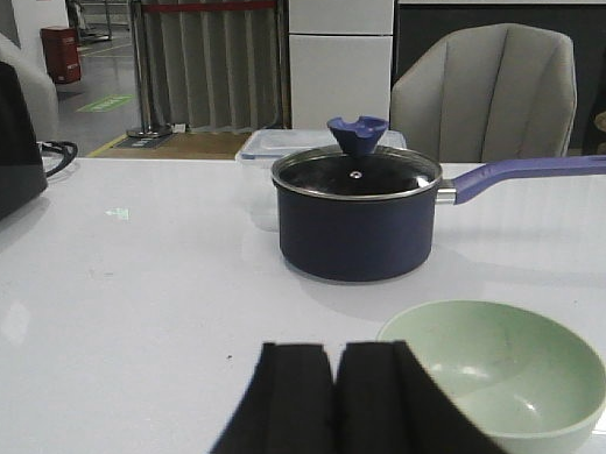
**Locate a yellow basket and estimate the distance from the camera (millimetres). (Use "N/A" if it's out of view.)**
N/A

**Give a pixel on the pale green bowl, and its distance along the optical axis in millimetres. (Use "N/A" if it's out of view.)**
(502, 374), 396 millimetres

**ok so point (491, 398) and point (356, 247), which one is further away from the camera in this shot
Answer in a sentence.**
My answer is point (356, 247).

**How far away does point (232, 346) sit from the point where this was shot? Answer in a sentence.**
Its depth is about 457 millimetres.

